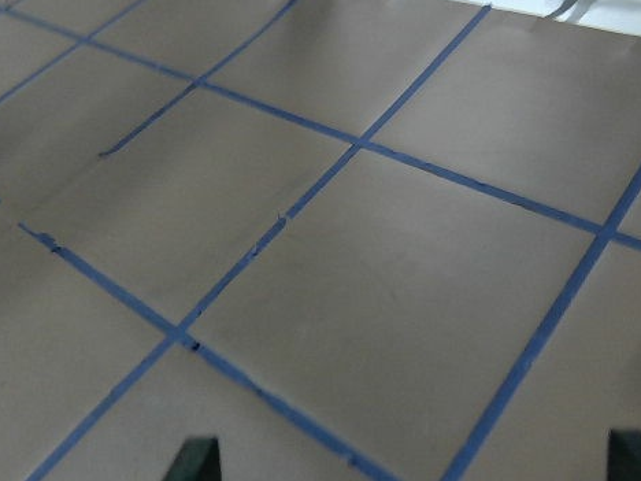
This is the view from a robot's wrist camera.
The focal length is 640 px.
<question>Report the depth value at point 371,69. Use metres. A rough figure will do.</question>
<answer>0.67 m</answer>
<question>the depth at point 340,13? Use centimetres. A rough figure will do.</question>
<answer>76 cm</answer>
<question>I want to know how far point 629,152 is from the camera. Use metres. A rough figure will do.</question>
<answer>0.50 m</answer>
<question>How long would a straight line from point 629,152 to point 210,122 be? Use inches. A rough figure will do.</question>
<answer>16 in</answer>
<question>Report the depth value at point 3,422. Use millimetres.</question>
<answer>500 mm</answer>
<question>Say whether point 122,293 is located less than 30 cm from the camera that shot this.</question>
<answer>No</answer>
